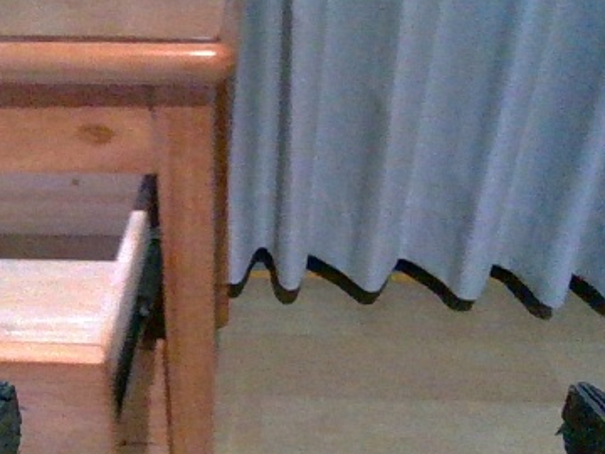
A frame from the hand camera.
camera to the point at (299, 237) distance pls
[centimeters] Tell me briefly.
Looking through the camera, the point at (299, 237) is about 100.7 centimeters away.
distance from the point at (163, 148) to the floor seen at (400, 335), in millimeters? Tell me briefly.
The straight-line distance between the point at (163, 148) and the floor seen at (400, 335) is 636 millimeters.
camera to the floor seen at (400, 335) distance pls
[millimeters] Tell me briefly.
The distance from the camera to the floor seen at (400, 335) is 996 millimeters.
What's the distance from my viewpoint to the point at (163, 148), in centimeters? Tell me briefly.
Relative to the camera, the point at (163, 148) sits at a depth of 44.4 centimeters.
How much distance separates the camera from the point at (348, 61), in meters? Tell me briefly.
In this image, the depth of the point at (348, 61) is roughly 0.907 meters.
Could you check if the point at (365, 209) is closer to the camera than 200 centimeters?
yes
